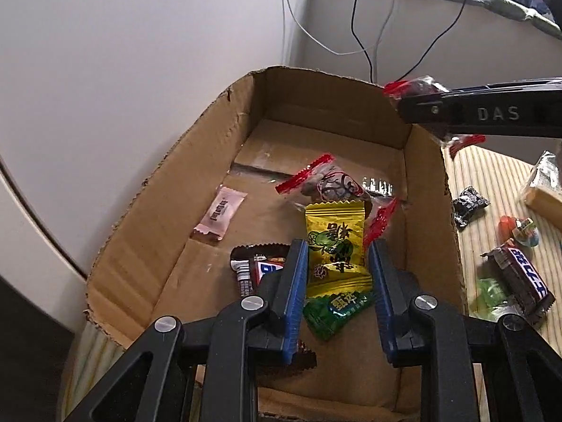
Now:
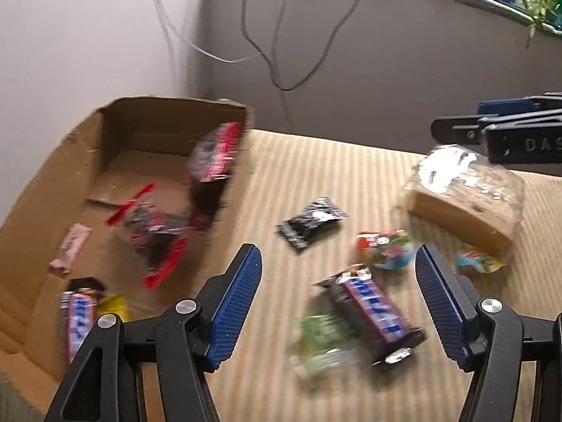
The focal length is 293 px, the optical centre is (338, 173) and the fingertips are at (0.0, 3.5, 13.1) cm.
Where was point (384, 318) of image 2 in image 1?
[535, 280]
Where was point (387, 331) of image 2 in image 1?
[538, 290]
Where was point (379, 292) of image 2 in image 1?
[528, 261]
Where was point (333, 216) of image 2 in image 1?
[481, 202]
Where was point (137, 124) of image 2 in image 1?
[289, 96]
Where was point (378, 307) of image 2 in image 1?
[530, 272]
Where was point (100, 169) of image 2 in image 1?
[245, 134]
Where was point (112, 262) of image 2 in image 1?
[284, 230]
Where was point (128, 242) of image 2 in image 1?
[300, 210]
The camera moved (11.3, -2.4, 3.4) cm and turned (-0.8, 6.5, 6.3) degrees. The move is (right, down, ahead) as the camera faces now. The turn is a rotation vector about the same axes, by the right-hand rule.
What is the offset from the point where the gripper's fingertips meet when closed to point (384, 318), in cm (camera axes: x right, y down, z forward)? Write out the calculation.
In image 1: (535, 280)
Lens distortion: too large to triangulate
Depth ≈ 16.4 cm
Right of the camera ≈ 2.9 cm
Down from the camera ≈ 9.0 cm
Offset = (right, down, depth) - fingertips = (2.9, 9.0, 16.4) - (0.0, 3.5, 13.1) = (2.9, 5.5, 3.3) cm
Between the fingers? no
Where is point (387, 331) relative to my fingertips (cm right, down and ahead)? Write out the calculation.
In image 1: (538, 290)
Lens distortion: too large to triangulate
Depth ≈ 15.7 cm
Right of the camera ≈ 3.0 cm
Down from the camera ≈ 9.6 cm
Offset = (right, down, depth) - fingertips = (3.0, 9.6, 15.7) - (0.0, 3.5, 13.1) = (3.0, 6.1, 2.6) cm
Between the fingers? no
